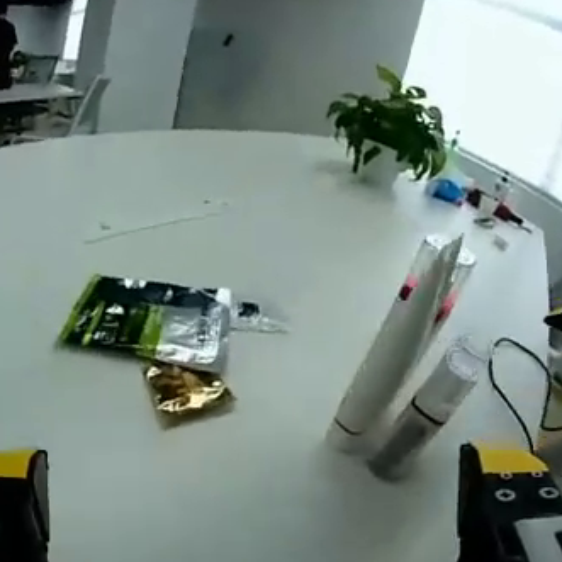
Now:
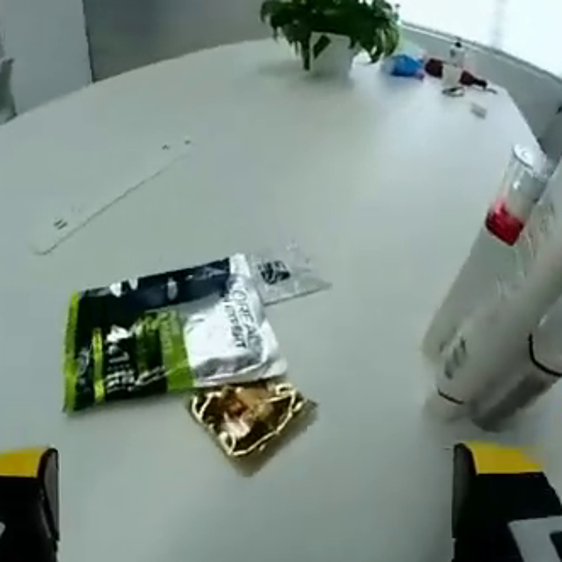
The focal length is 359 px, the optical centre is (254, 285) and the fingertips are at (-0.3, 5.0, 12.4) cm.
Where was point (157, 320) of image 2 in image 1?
[148, 310]
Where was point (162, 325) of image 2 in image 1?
[150, 314]
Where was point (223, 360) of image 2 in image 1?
[183, 350]
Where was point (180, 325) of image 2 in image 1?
[163, 319]
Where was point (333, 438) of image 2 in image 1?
[241, 429]
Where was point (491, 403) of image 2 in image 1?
[382, 442]
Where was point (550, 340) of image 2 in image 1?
[431, 388]
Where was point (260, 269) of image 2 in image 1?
[238, 304]
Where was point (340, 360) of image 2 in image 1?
[271, 382]
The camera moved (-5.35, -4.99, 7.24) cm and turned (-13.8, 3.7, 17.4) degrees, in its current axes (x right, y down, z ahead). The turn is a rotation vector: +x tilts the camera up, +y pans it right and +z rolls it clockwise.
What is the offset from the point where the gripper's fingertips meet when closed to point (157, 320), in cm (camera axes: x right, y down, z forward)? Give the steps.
Same point in image 1: (148, 310)
Lens distortion: small
Corrected for the turn = (148, 310) rotated by (13.8, -3.7, -17.4) degrees = (122, 259)
Disparity in y = 259 - 320 = -61 px
Pixels from centre = 259 - 285 = -26 px
Depth = (focal length * move down - pixels from centre * move ahead) / disparity = (359 * (-4.99) - (-26) * 7.24) / (-61) = (-1791.41 - (-188.24)) / (-61) = -1603.17 / (-61) = 26.3 cm
Right of the camera: about -7.3 cm
Down from the camera: about 2.6 cm
From the fingertips = (right, down, depth) - fingertips = (-7.3, 2.6, 26.3) - (-0.3, 5.0, 12.4) = (-7.0, -2.4, 13.9) cm
Between the fingers? no
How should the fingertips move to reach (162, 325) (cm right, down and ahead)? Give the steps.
Same point in image 1: (150, 314)
Lens distortion: small
Corrected for the turn = (150, 314) rotated by (13.8, -3.7, -17.4) degrees = (125, 262)
Disparity in y = 262 - 325 = -63 px
Pixels from centre = 262 - 285 = -23 px
Depth = (focal length * move down - pixels from centre * move ahead) / disparity = (359 * (-4.99) - (-23) * 7.24) / (-63) = (-1791.41 - (-166.52)) / (-63) = -1624.89 / (-63) = 25.8 cm
Right of the camera: about -6.8 cm
Down from the camera: about 2.9 cm
From the fingertips = (right, down, depth) - fingertips = (-6.8, 2.9, 25.8) - (-0.3, 5.0, 12.4) = (-6.5, -2.1, 13.4) cm
Between the fingers? no
